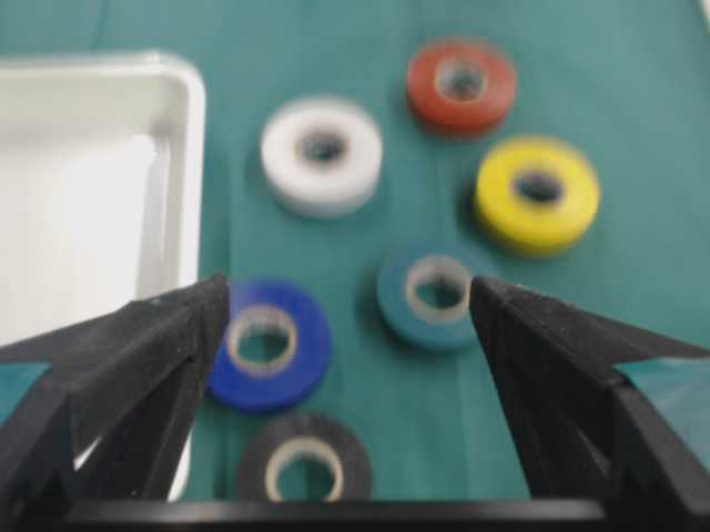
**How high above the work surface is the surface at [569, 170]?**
About 2.0 cm.

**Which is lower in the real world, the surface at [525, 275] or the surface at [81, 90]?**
The surface at [525, 275].

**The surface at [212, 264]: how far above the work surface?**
About 0.0 cm.

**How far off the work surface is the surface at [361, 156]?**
About 1.8 cm.

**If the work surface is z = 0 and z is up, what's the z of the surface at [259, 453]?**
About 1.8 cm.

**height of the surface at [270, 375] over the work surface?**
About 1.7 cm.

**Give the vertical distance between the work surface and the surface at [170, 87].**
About 4.0 cm.

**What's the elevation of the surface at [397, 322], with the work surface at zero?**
About 1.8 cm.

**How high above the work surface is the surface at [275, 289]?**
About 1.8 cm.

